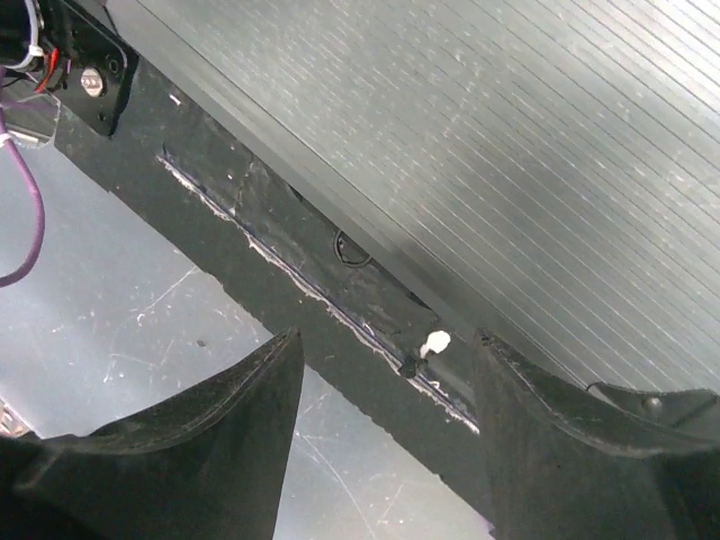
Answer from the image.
Which is closer: the spot at <477, 313>, the spot at <613, 232>? Tell me briefly. The spot at <613, 232>, it seems.
How far does the camera sit from the spot at <71, 132>? Use centimetres. Tell me briefly. I'd estimate 39.5 cm.
Depth of the spot at <605, 228> from the viewer? Use centimetres. Tell me briefly. The depth is 14.7 cm.
Estimate how far the spot at <71, 132> lies from the spot at <613, 232> in the physical scene. Use centimetres. Tell me briefly. Best guess: 40.4 cm.
Is it the spot at <635, 428> or the spot at <459, 147> that's farther from the camera? Tell me briefly. the spot at <459, 147>
how far away is the spot at <221, 42> from the camera in this shot
Use centimetres. Tell me briefly. Estimated at 18.9 cm.
